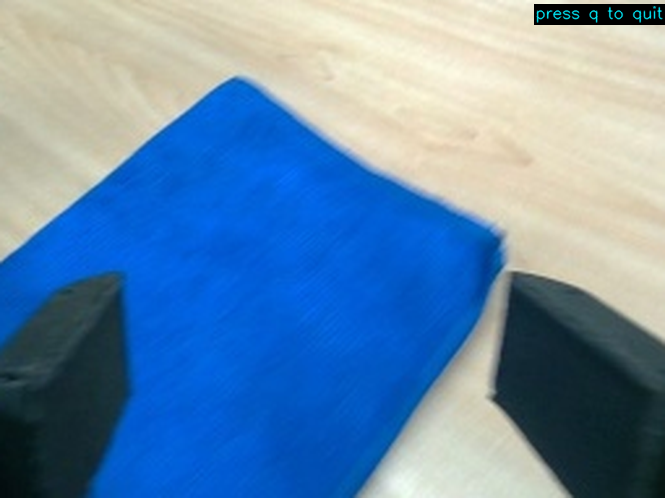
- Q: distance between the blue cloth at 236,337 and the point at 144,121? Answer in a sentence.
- As the crow flies, the blue cloth at 236,337 to the point at 144,121 is 125 mm.
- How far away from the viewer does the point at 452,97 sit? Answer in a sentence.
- The point at 452,97 appears at a camera distance of 272 mm.
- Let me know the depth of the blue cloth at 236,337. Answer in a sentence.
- The distance from the camera to the blue cloth at 236,337 is 194 mm.
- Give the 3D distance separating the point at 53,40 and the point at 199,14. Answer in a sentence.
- The 3D distance between the point at 53,40 and the point at 199,14 comes to 81 mm.
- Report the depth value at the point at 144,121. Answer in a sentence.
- Looking through the camera, the point at 144,121 is about 260 mm away.
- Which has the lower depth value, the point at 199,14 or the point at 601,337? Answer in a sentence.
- Between the point at 199,14 and the point at 601,337, the lens is nearest to the point at 601,337.
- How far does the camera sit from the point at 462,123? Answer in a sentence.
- Relative to the camera, the point at 462,123 sits at a depth of 262 mm.
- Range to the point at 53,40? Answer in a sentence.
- The range from the camera to the point at 53,40 is 297 mm.
